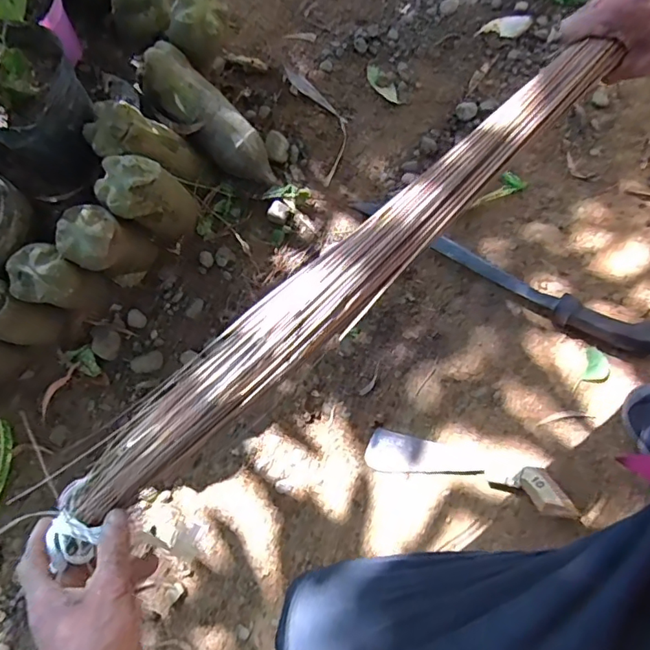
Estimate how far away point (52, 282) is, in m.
0.786
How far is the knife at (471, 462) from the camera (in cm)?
74.1
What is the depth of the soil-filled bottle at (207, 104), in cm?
90.7
